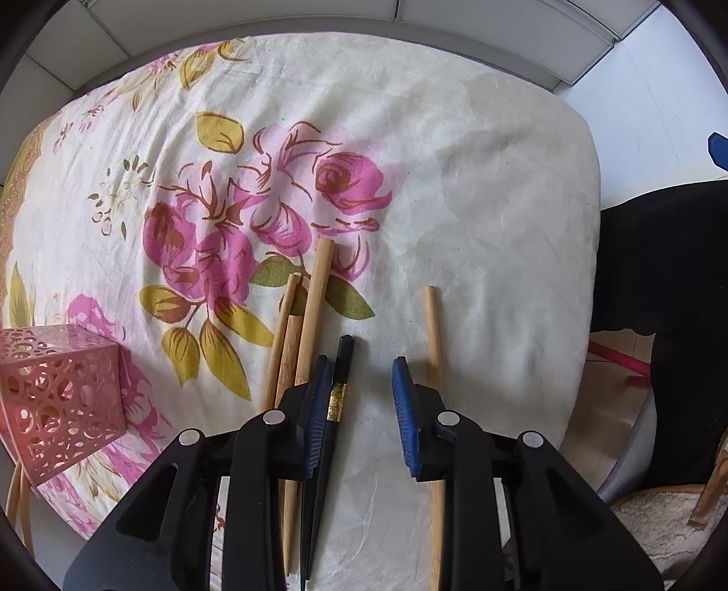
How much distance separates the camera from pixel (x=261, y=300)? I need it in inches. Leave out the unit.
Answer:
5.1
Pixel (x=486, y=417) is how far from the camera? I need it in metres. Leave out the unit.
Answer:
0.129
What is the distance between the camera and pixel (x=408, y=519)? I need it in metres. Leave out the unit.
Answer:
0.128
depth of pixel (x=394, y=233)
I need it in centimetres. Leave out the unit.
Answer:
12.9
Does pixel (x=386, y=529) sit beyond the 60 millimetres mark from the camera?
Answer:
yes
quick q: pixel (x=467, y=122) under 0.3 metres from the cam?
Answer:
yes
